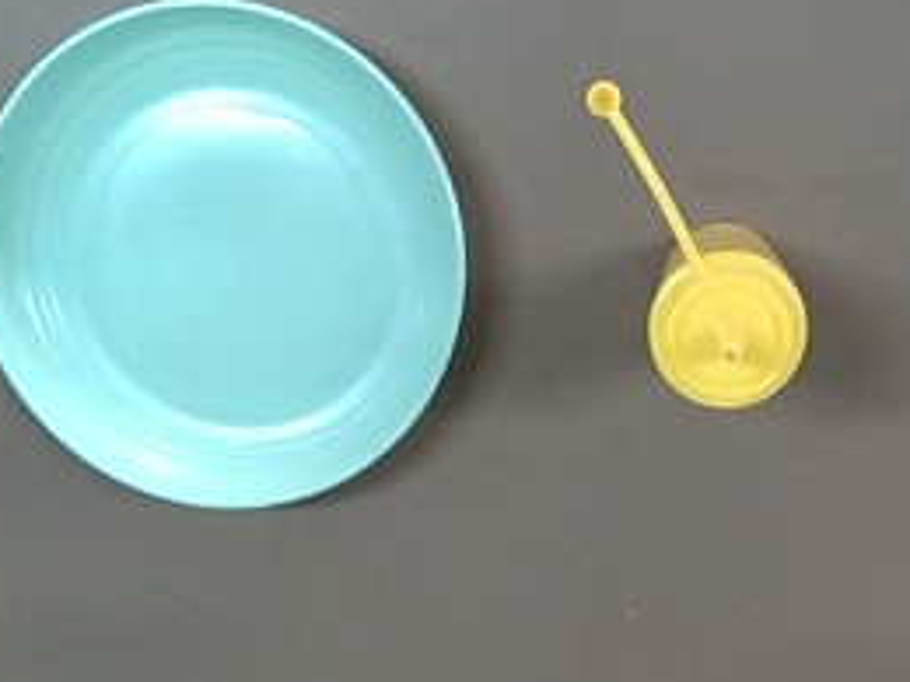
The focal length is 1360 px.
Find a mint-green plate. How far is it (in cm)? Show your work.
Location: (211, 218)
Edge pixels: (217, 1), (217, 505)
Apparent size = 505 - 1 = 504 px
True size ≈ 19.9 cm
Depth = focal length · true size / apparent size = 1360 · 19.9 / 504 = 53.7 cm
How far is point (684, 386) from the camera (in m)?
0.407
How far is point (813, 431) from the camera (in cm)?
55.4
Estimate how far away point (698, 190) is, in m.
0.538
